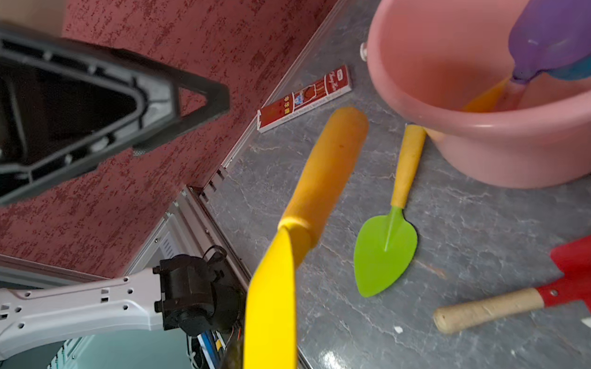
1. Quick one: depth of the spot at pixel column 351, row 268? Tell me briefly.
The depth is 436mm.
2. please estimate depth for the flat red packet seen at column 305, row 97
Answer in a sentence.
The flat red packet seen at column 305, row 97 sits about 578mm away.
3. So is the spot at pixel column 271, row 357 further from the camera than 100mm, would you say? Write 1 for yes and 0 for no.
0
